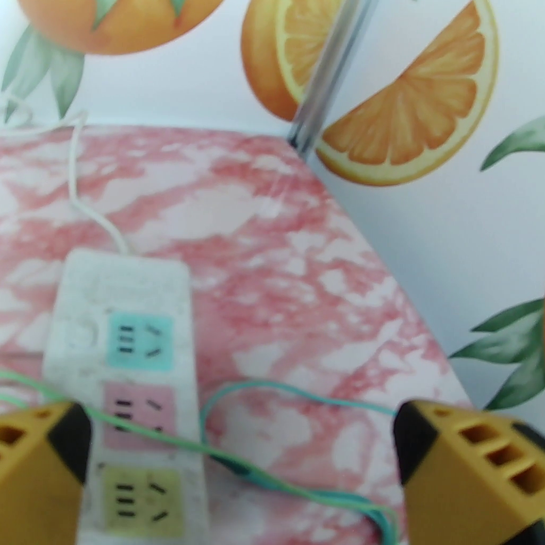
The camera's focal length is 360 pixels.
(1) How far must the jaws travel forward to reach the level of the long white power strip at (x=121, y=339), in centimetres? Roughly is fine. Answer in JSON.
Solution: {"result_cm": 7}
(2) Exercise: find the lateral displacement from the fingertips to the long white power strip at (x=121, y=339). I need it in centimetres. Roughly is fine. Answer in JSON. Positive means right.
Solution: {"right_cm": -6}
